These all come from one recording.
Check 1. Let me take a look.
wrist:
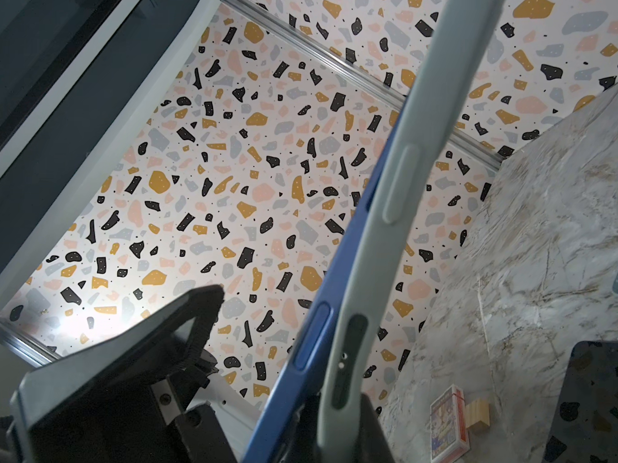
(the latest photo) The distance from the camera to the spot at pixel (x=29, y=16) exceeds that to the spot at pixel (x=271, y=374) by 1159 mm.
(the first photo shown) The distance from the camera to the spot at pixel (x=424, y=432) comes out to 482 mm.
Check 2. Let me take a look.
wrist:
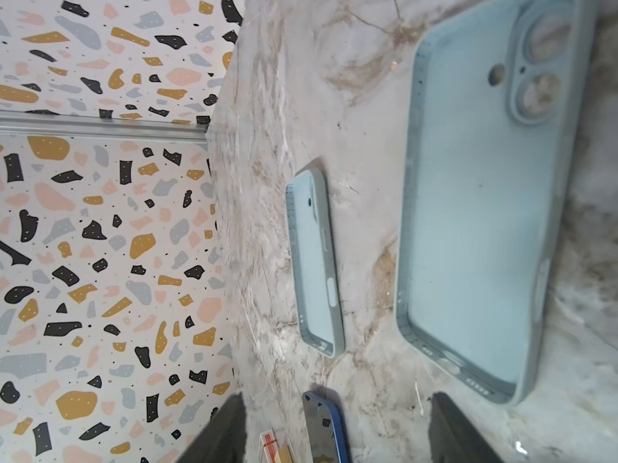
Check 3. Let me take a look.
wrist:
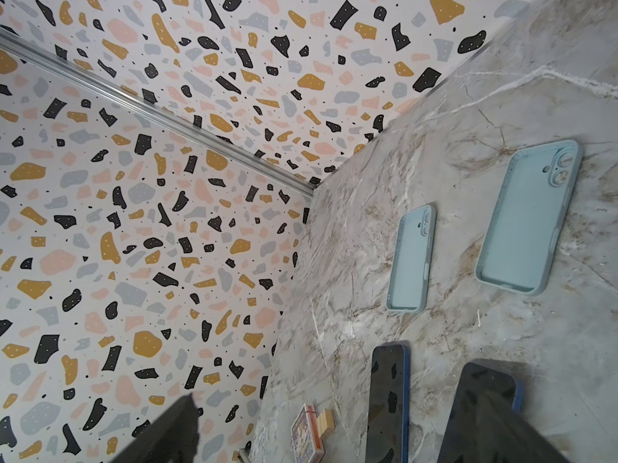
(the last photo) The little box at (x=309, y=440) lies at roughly 494 mm from the camera.
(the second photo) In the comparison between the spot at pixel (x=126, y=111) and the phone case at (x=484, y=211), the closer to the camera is the phone case at (x=484, y=211).
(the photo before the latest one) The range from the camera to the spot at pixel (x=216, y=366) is 769 mm.
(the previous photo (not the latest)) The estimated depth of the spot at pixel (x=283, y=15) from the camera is 302 mm.
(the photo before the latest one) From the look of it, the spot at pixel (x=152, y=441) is 707 mm from the camera.
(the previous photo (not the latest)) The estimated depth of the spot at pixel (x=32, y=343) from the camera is 654 mm.
